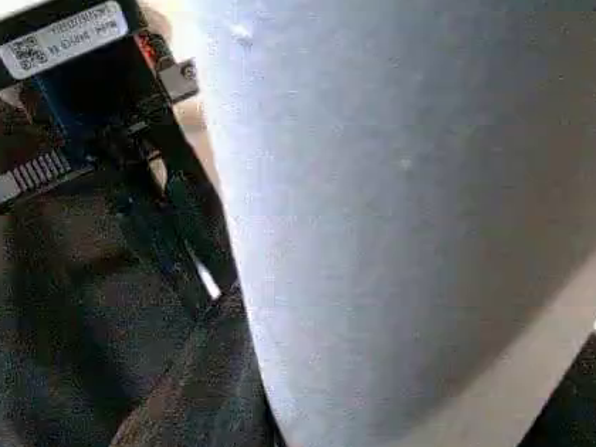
Depth estimate for point (21,36), please. Answer in millimetres. Answer: 169 millimeters
What depth would a depth sensor at the camera report for point (195,409), in millimetres? Answer: 71 millimeters
I want to know how far point (562,440) is from the camera. Answer in millimetres. Answer: 70 millimeters
